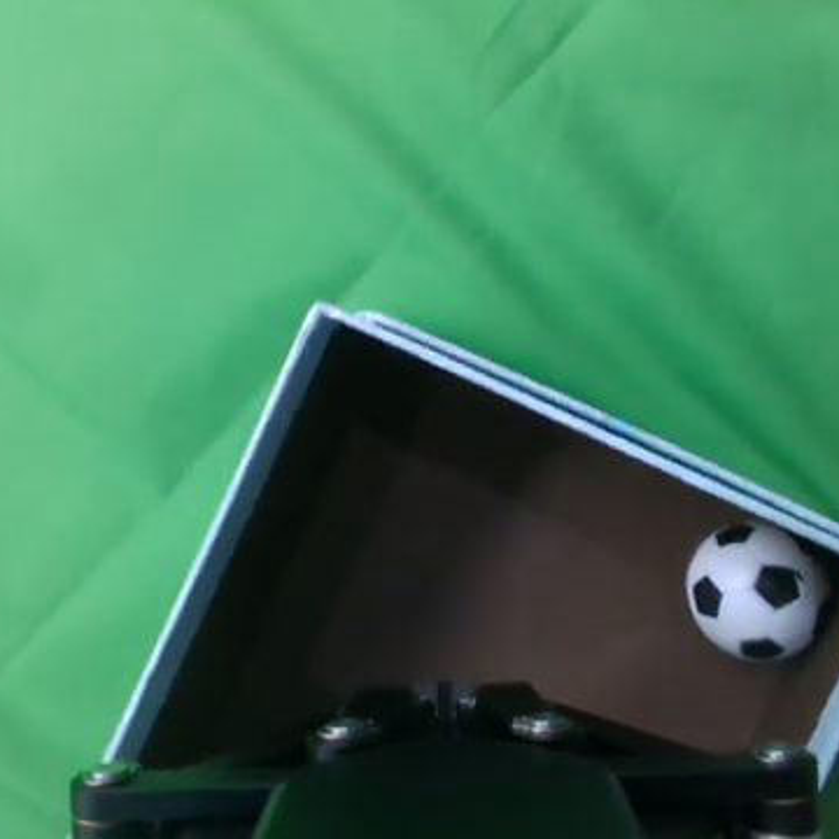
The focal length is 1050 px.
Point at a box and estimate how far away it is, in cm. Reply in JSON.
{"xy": [460, 527], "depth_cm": 30.8}
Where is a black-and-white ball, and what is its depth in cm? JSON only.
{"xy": [753, 581], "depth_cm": 26.0}
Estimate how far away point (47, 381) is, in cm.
33.8
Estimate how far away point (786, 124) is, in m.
0.299
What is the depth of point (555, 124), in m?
0.311
